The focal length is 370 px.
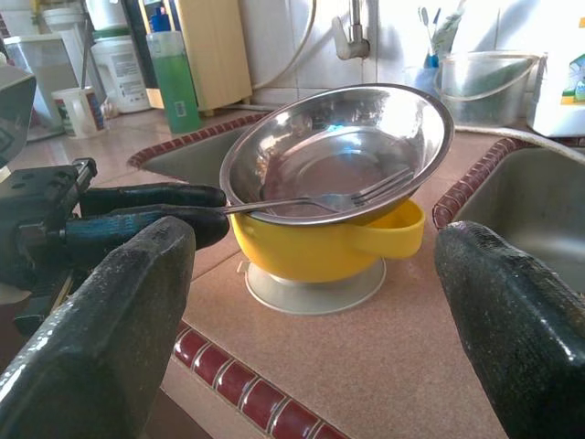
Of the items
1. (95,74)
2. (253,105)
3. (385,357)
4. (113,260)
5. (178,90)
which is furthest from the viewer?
(95,74)

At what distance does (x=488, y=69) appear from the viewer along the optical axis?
45.4 cm

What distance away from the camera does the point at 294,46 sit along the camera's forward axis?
2.486ft

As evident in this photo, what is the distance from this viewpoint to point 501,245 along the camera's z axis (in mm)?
78

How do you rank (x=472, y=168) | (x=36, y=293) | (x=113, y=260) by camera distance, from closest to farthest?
(x=113, y=260) < (x=36, y=293) < (x=472, y=168)

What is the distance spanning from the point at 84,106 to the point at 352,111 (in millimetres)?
653

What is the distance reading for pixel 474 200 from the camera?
1.215 feet

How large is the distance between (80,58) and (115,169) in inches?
26.98

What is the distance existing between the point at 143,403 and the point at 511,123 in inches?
21.21

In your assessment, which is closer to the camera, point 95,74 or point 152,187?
point 152,187

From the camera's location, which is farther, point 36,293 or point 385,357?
point 385,357

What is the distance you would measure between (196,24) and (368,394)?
2.385ft

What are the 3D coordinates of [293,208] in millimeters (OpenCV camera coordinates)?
(0, -4, 230)

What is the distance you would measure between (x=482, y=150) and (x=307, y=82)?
43.5 cm

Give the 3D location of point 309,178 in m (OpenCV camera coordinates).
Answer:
(0.011, -0.024, 0.258)

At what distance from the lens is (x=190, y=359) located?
0.204 m

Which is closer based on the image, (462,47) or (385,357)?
(385,357)

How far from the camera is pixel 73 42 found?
0.998 m

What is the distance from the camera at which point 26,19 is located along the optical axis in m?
0.970

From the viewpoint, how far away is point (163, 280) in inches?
2.97

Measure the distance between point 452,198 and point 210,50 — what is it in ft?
1.946

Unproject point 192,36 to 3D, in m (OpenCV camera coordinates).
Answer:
(-0.191, -0.337, 0.699)

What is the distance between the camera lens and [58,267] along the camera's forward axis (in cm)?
16.7
